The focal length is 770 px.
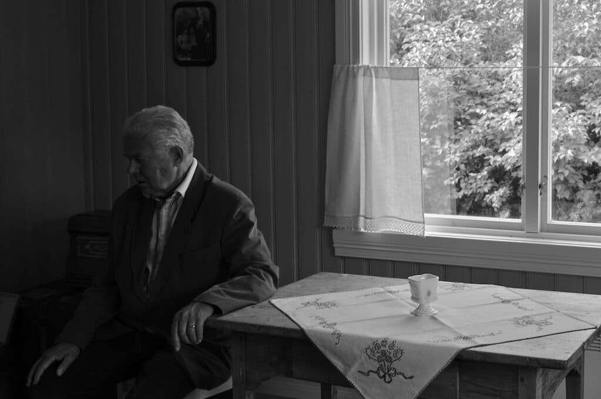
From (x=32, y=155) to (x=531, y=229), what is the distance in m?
2.36

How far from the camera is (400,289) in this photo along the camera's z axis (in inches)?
95.7

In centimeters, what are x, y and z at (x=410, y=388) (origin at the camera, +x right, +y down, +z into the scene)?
(27, 46, 188)

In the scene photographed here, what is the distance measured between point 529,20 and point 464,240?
0.94 metres

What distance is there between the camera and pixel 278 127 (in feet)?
11.9

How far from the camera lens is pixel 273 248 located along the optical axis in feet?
12.1

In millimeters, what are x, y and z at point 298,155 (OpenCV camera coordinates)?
(-8, -206, 3590)

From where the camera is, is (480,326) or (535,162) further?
(535,162)

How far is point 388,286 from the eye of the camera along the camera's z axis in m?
2.48

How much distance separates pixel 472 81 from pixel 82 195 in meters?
2.12

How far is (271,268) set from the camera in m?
2.49

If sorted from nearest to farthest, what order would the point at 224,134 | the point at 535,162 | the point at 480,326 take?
the point at 480,326 → the point at 535,162 → the point at 224,134

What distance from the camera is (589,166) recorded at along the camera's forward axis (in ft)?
10.3

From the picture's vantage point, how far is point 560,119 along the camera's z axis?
10.4 ft

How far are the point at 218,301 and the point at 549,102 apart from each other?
1691mm

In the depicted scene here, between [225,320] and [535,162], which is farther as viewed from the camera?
[535,162]

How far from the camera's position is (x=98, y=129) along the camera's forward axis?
4066 millimetres

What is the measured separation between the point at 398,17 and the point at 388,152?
1.99ft

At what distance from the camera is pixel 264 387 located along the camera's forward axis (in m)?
3.75

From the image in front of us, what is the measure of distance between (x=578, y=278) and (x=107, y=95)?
2.47 m

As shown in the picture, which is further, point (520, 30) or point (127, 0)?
point (127, 0)

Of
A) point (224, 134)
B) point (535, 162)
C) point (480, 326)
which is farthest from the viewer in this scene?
point (224, 134)

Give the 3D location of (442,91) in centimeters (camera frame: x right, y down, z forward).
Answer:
(62, -47, 336)
